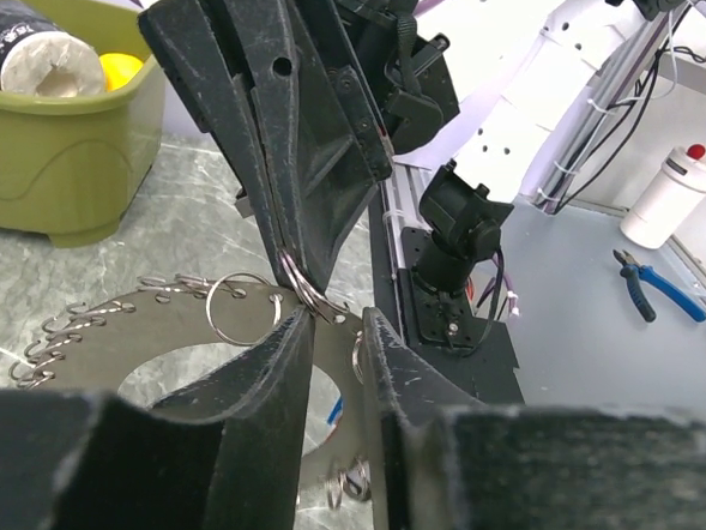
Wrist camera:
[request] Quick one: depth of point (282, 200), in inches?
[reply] 6.0in
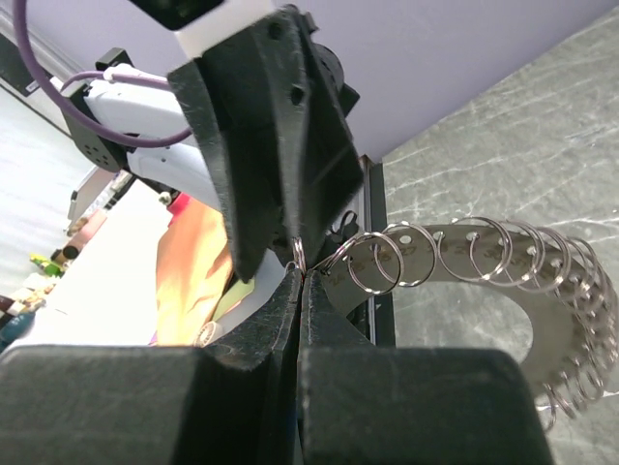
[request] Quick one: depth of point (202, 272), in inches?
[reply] 33.3in
